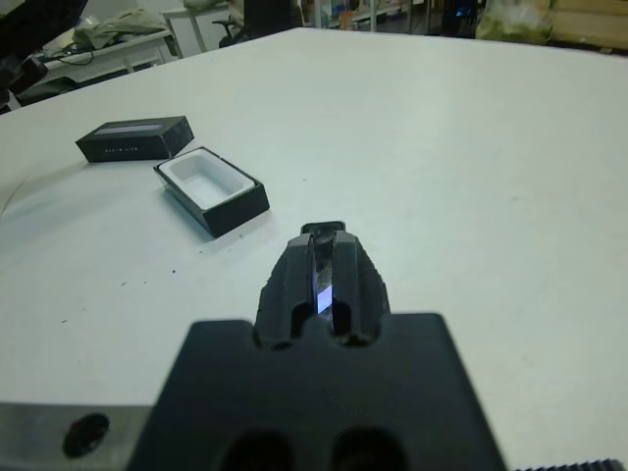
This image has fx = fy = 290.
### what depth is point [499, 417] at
11.1 cm.

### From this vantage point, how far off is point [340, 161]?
26.9 cm.

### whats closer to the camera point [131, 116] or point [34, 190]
Point [34, 190].

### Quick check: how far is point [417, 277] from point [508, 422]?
7.6 cm.

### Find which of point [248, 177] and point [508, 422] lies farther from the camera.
Point [248, 177].

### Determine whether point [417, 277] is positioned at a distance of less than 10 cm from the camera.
Nope.

